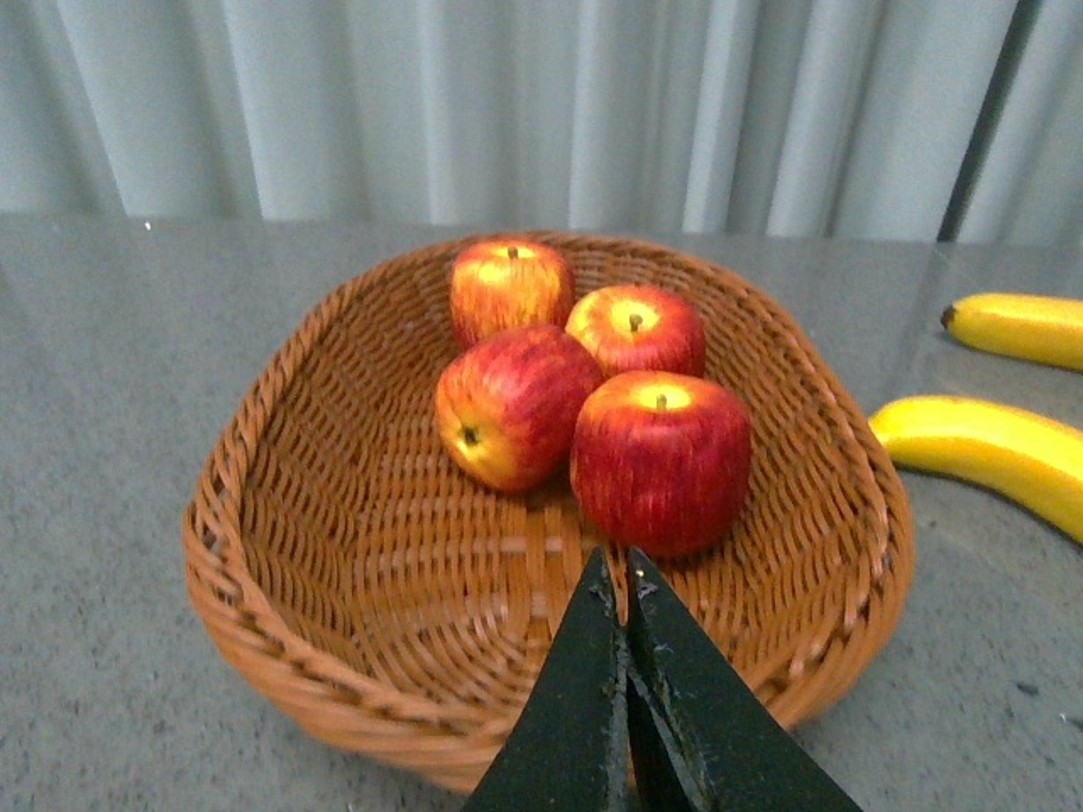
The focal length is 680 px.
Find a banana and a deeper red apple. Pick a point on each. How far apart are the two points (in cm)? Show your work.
Banana: at (1009, 449), depth: about 30.7 cm
Deeper red apple: at (633, 325), depth: about 31.2 cm
Offset in the image plane: about 18.2 cm
Depth offset = 31.2 - 30.7 = 0.5 cm
Total distance = sqrt(offset in the image plane^2 + depth offset^2) = sqrt(18.2^2 + 0.5^2) = 18.2 cm
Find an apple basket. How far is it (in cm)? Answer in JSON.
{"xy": [381, 592], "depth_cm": 25.3}
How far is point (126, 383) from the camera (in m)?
0.405
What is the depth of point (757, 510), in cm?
27.8
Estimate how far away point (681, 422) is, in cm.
23.6
